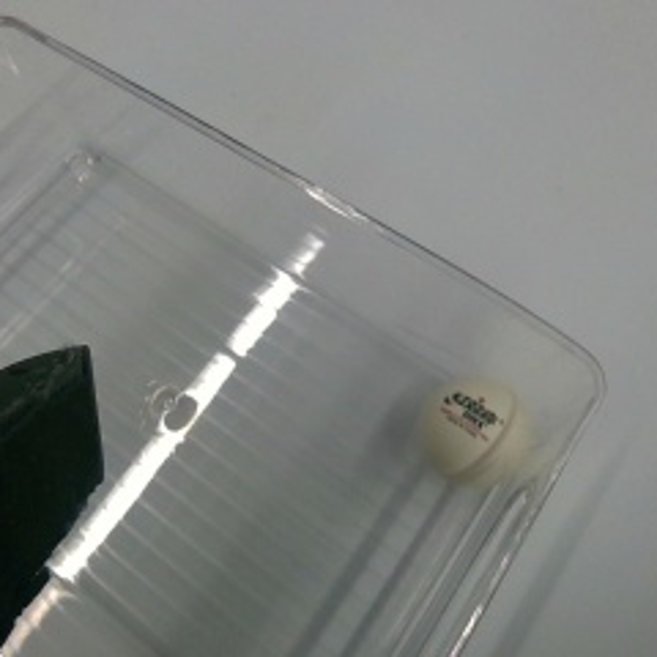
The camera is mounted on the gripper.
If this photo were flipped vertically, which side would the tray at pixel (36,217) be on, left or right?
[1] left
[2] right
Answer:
1
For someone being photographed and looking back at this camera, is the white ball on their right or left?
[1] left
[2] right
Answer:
1
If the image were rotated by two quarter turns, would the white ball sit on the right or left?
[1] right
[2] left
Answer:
2
